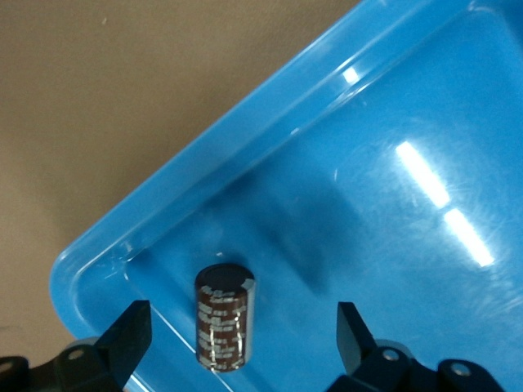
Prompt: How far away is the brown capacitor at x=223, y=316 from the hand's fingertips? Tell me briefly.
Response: The brown capacitor at x=223, y=316 lies roughly 0.022 m from the fingertips.

